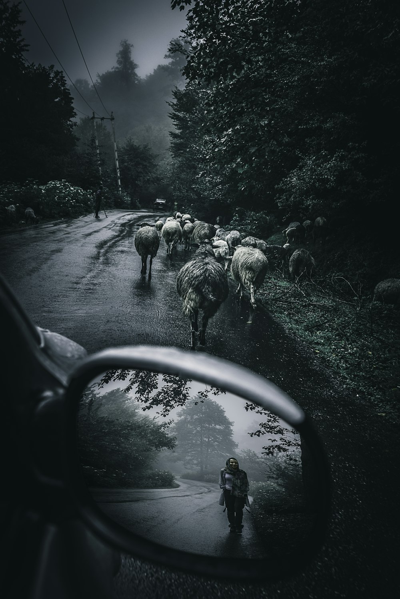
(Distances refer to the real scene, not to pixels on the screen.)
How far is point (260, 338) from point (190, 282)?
2075 millimetres

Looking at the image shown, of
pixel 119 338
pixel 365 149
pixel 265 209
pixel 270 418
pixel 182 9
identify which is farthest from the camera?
pixel 265 209

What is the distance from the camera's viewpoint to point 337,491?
9.27ft

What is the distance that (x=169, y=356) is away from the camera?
2.31ft

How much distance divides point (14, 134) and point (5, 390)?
131ft

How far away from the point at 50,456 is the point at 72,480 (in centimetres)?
10

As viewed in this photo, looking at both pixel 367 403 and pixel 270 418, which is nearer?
pixel 270 418

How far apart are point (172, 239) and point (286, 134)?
20.3 feet

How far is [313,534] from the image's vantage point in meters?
0.80

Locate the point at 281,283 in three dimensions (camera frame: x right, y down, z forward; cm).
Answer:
(302, -59, 1112)

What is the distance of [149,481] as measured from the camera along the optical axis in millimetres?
1016

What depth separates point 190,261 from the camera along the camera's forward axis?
6449 mm

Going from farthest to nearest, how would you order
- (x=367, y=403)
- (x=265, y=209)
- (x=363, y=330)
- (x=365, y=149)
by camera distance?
(x=265, y=209) > (x=365, y=149) > (x=363, y=330) > (x=367, y=403)

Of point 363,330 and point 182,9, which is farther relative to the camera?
point 182,9

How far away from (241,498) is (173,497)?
233 millimetres

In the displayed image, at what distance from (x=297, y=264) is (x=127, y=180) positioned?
46.6 m

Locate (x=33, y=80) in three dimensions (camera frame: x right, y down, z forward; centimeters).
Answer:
(-2058, -2704, 3672)

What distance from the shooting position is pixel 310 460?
2.59ft

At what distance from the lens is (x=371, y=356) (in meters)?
6.01

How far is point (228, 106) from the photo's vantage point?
10.1 metres

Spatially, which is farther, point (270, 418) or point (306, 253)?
point (306, 253)

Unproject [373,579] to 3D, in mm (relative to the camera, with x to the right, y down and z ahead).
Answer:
(1162, 1880, 2002)

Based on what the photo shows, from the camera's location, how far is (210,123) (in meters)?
11.3
